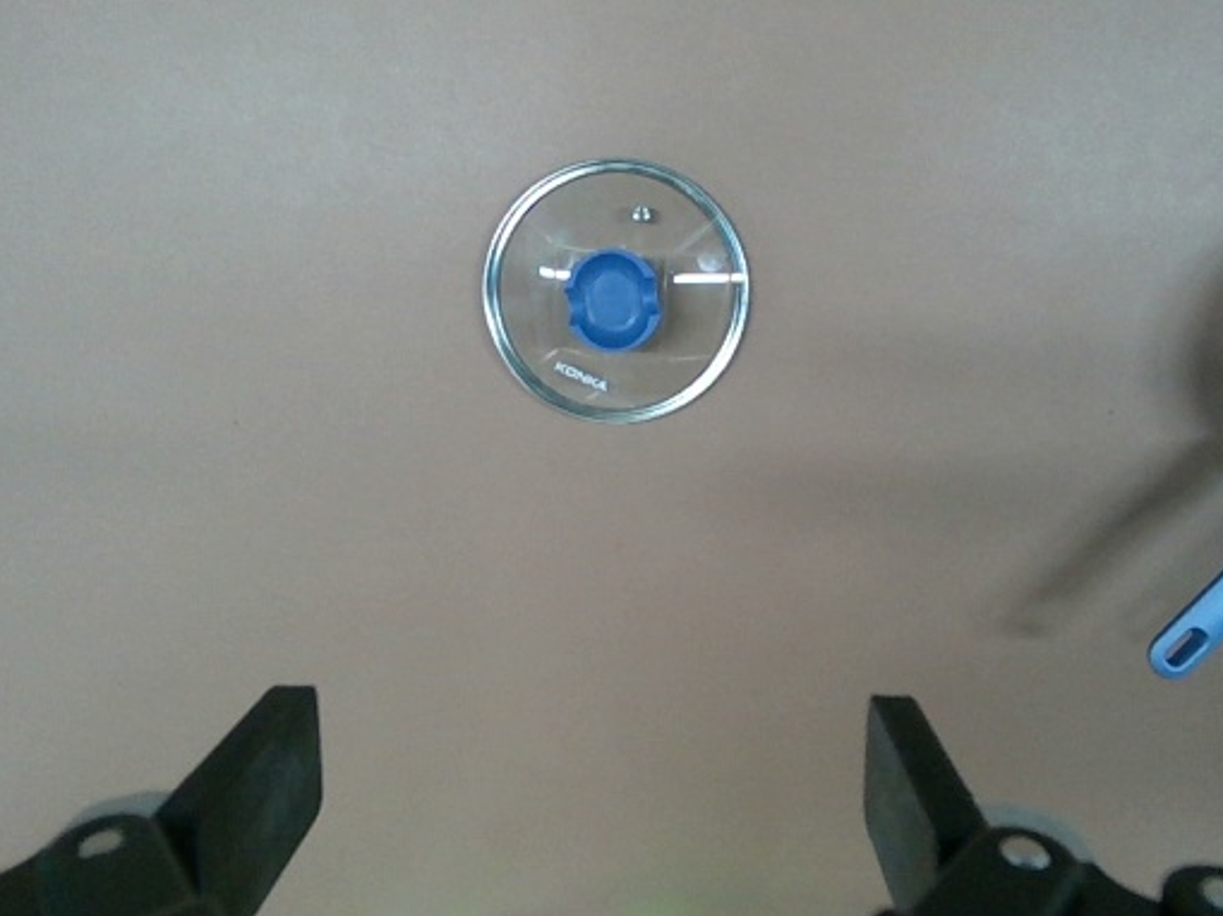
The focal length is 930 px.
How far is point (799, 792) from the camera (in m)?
0.685
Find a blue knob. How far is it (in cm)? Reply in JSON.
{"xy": [615, 296], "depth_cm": 56.0}
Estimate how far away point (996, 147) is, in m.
0.598
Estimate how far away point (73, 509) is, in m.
0.644
